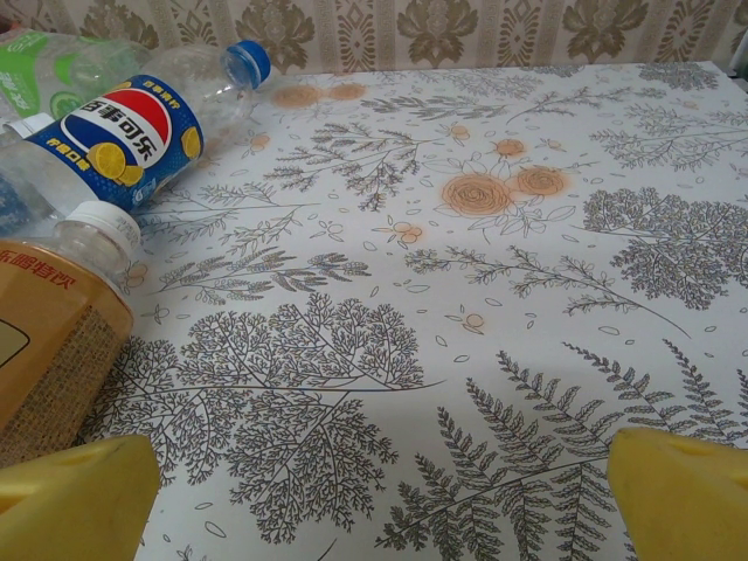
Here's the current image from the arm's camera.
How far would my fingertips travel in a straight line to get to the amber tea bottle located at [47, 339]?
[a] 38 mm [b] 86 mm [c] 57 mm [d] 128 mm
[d]
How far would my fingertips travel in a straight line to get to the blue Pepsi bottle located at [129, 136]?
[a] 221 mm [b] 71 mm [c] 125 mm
[a]
